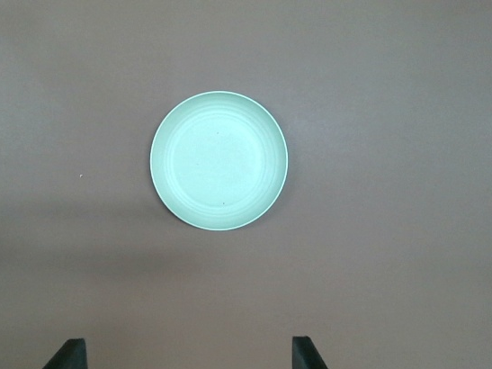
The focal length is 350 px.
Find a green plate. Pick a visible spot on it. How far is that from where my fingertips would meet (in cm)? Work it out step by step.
Where the fingertips would meet: at (189, 344), depth ≈ 16.4 cm
Green plate: at (219, 157), depth ≈ 58.7 cm
Ahead = object depth - fingertip depth = 58.7 - 16.4 = 42.3 cm
Right of the fingertips ≈ 2.3 cm
Down from the fingertips ≈ -16.1 cm
Straight-line distance = √(ahead² + right² + down²) = √(42.3² + 2.3² + (-16.1)²) = 45.3 cm
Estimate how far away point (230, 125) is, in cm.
57.8
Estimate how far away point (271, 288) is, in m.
0.626
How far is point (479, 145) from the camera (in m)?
0.581
